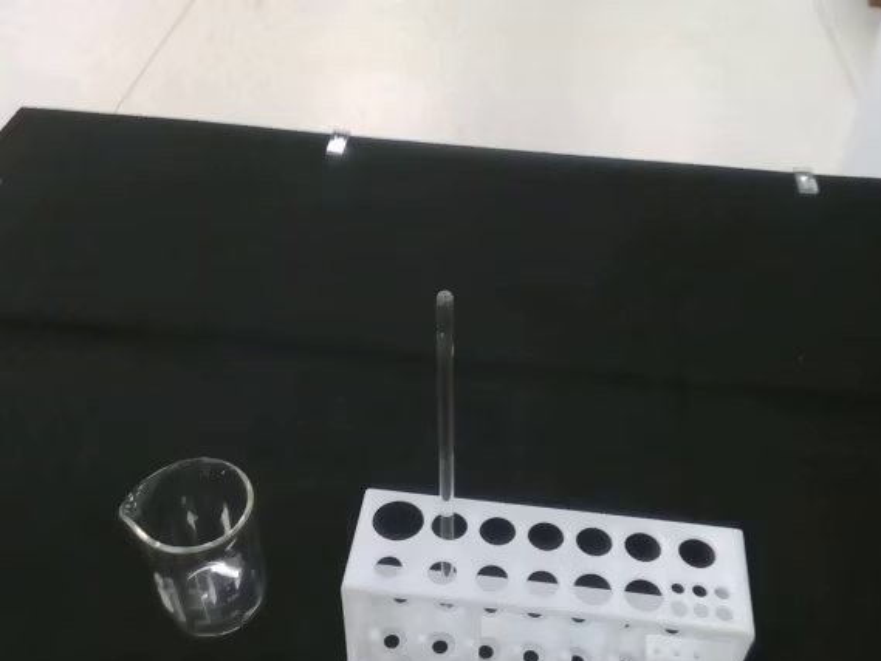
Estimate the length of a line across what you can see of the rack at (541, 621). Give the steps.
Actual size ~ 22.6 cm
Edges: (342, 599), (750, 643)
Size in pixels = sqrt((750 - 342)**2 + (643 - 599)**2) = 410 px
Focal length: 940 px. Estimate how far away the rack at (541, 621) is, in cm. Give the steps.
Depth = focal length * actual size / size in pixels = 940 * 22.6 / 410 = 51.8 cm
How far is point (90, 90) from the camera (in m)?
2.28
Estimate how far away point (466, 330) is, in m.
0.81
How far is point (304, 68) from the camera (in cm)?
242.5
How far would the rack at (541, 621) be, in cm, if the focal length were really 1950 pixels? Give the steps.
Depth = focal length * actual size / size in pixels = 1950 * 22.6 / 410 = 107.5 cm
